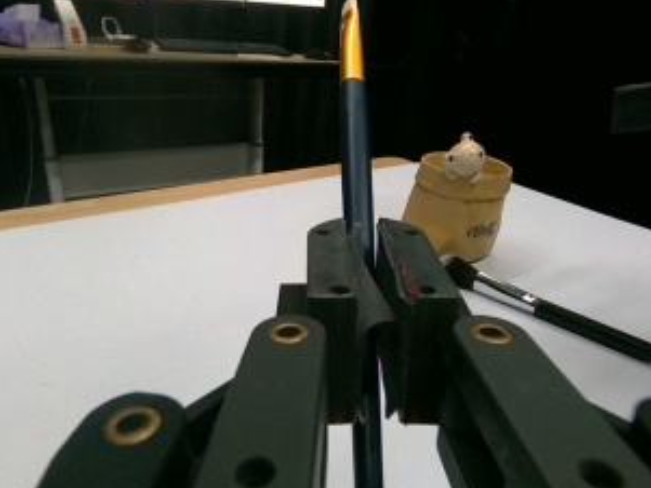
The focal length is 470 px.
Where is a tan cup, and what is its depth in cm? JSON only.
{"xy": [457, 208], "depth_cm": 36.3}
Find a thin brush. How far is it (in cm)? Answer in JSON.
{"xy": [355, 160], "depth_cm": 11.1}
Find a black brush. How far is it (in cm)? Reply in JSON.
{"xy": [556, 316], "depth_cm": 31.7}
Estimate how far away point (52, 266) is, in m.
0.344
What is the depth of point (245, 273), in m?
0.357
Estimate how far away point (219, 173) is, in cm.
196.3
